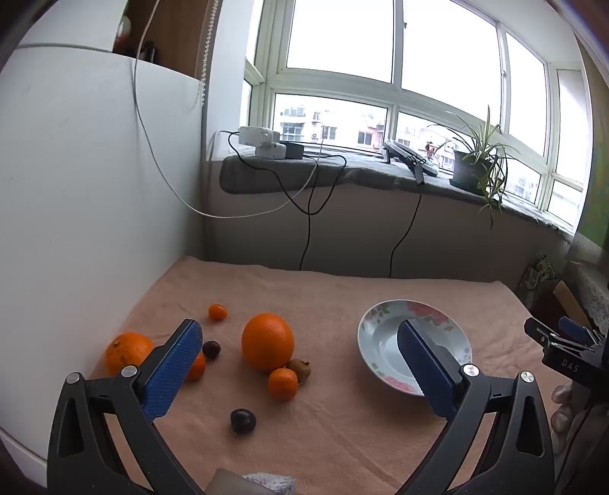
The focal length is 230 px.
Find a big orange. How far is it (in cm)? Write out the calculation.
Pixel: (267, 339)
Opposite edges: (241, 342), (294, 342)
Size in the image = 294 − 241 = 53 px
Real size ≈ 6.1 cm
Depth = focal length × real size / size in the image = 230 × 6.1 / 53 = 26.5 cm
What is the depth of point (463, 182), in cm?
56.3
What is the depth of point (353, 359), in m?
0.285
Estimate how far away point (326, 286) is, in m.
0.426
